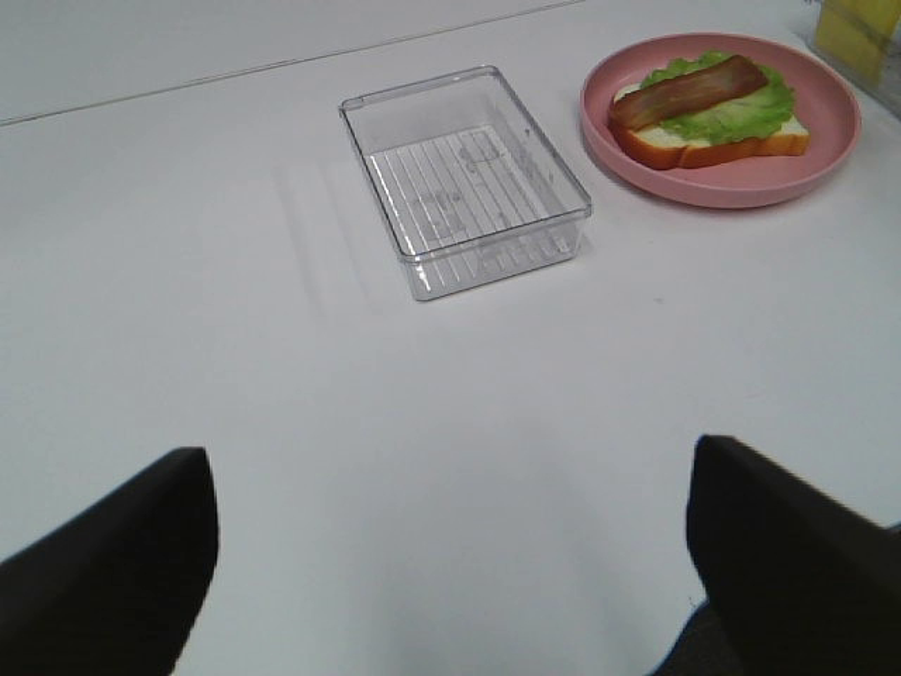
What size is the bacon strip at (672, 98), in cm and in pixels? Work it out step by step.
Physical size ≈ 12.5 cm
Endpoints: (612, 119), (758, 69)
Size in pixels = √((758 - 612)² + (119 - 69)²) = 154 px
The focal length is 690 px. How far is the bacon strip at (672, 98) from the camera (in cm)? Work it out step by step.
Depth = focal length × physical size / size in pixels = 690 × 12.5 / 154 = 56.0 cm
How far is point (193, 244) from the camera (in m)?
0.522
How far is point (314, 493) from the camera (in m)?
0.385
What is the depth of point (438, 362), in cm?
43.9
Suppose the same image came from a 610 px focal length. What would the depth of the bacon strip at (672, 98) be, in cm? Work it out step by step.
Depth = focal length × physical size / size in pixels = 610 × 12.5 / 154 = 49.5 cm
